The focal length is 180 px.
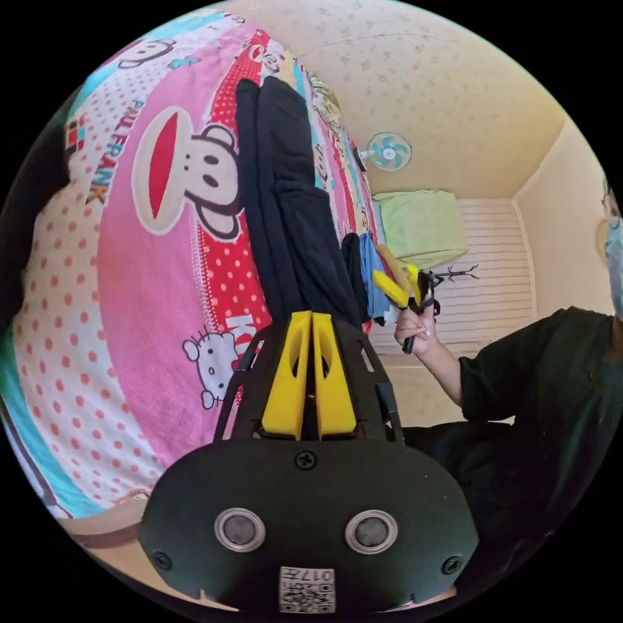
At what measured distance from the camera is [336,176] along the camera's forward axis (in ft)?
1.94

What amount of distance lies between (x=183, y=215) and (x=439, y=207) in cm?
258.7

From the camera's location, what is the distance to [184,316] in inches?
5.63

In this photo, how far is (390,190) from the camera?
1815 millimetres

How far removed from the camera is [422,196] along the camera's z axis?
5.625 ft

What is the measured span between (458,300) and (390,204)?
1527 millimetres

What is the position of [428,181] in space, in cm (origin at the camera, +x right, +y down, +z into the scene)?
(131.2, -158.6, 150.9)

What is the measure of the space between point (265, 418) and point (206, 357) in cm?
12.9

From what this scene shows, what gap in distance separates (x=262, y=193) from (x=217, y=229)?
0.275ft

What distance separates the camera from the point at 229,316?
18.7cm

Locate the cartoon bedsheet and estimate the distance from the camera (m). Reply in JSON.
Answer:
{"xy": [162, 311], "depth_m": 0.125}

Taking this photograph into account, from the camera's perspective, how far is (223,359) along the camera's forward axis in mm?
174

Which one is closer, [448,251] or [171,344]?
[171,344]

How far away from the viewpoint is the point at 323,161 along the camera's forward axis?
48.6cm

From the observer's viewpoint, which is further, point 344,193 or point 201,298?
point 344,193

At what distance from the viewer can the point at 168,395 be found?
0.388ft

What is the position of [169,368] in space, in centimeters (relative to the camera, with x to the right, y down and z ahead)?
(-12.6, 4.3, 12.4)

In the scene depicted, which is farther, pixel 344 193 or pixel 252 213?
pixel 344 193

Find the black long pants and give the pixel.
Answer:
(293,220)
